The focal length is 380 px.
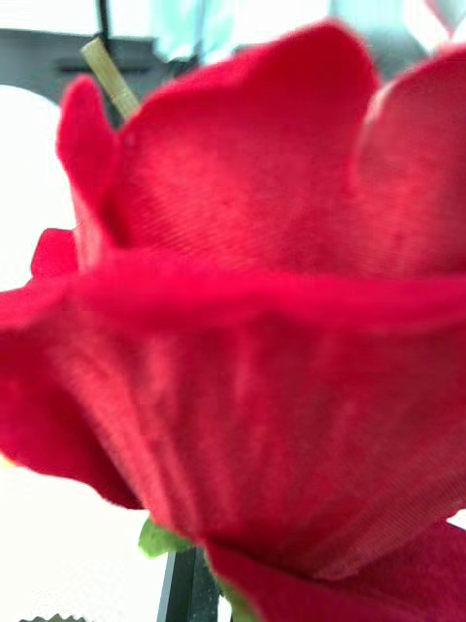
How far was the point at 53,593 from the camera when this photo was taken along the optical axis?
31.7cm

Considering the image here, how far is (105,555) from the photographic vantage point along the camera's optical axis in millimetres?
337

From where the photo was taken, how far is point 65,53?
1724 millimetres

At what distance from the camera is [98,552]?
1.104 ft

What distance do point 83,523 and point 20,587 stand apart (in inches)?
2.48

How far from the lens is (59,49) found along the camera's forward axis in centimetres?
171.2

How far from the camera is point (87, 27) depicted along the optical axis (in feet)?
5.45

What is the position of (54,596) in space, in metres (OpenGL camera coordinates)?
(-0.148, -0.240, -0.317)

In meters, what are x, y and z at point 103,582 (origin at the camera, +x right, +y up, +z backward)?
(-0.111, -0.236, -0.327)

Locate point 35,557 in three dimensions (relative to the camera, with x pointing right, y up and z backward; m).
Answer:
(-0.169, -0.214, -0.326)

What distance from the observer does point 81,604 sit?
0.32 meters

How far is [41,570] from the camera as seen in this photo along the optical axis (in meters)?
0.32

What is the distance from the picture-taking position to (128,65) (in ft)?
5.99
